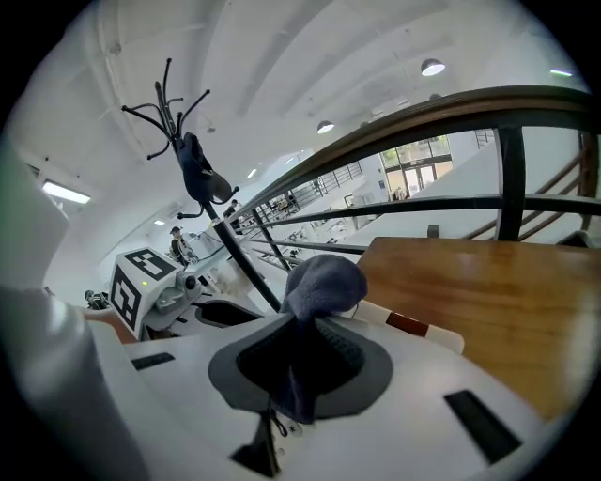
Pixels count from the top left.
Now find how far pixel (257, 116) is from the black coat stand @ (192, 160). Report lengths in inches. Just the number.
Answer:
190.1
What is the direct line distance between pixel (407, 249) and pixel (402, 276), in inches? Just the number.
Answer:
3.4
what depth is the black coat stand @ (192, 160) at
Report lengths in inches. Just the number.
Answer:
14.4
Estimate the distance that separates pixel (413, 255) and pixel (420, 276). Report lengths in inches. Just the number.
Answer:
2.5
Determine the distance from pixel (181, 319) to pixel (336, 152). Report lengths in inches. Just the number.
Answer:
18.5
